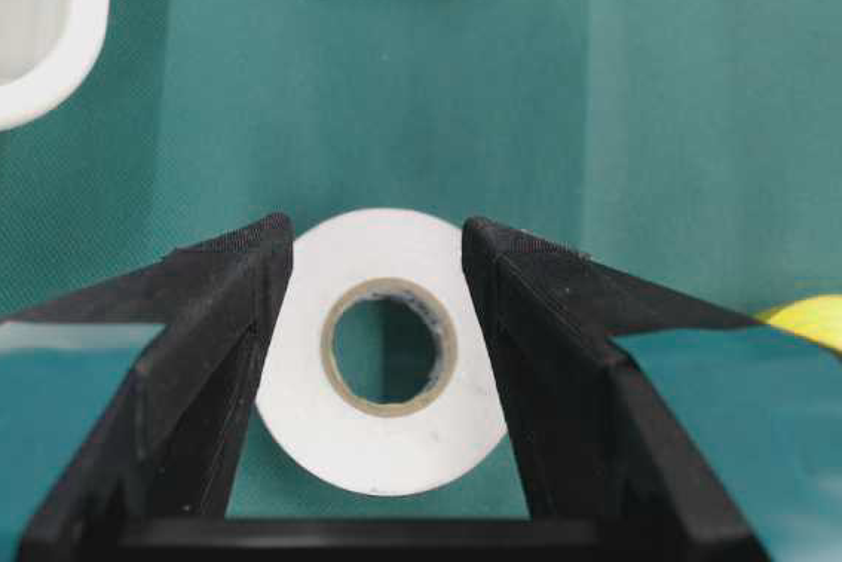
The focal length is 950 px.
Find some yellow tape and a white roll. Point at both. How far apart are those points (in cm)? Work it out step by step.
Yellow tape: pixel (814, 320), depth ≈ 26.7 cm
White roll: pixel (364, 446), depth ≈ 24.8 cm
Offset in the image plane ≈ 13.2 cm
Depth offset = 26.7 - 24.8 = 1.9 cm
Total distance = √(offset in the image plane² + depth offset²) = √(13.2² + 1.9²) = 13.3 cm
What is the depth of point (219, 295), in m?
0.122
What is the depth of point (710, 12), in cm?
30.9
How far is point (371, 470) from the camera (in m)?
0.247
